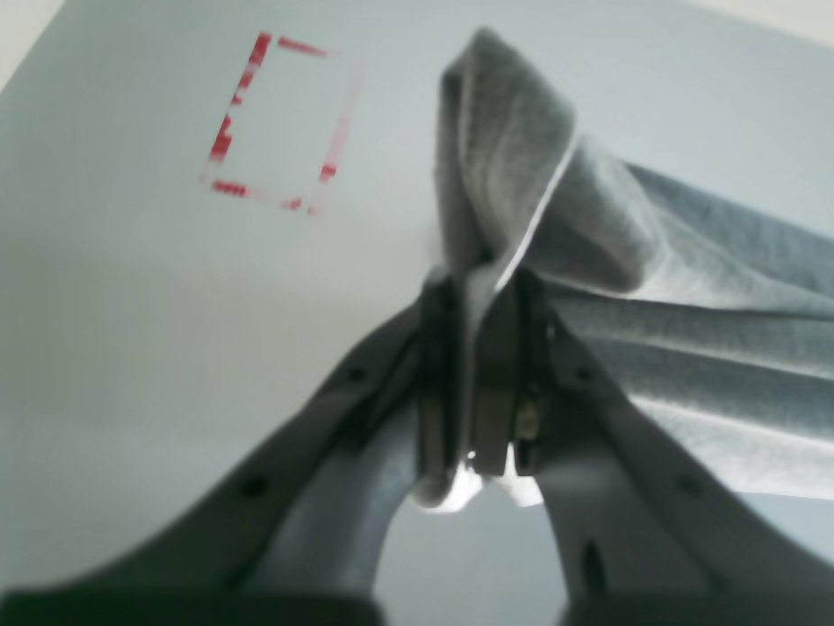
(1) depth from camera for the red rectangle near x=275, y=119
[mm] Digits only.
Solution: 359
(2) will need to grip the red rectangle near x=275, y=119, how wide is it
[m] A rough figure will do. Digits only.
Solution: 0.09
